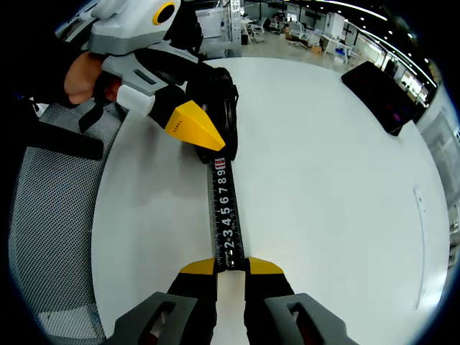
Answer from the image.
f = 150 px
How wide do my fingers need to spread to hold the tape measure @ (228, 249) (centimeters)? Somewhere near 2.3 centimeters.
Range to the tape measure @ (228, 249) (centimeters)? It's 11.0 centimeters away.
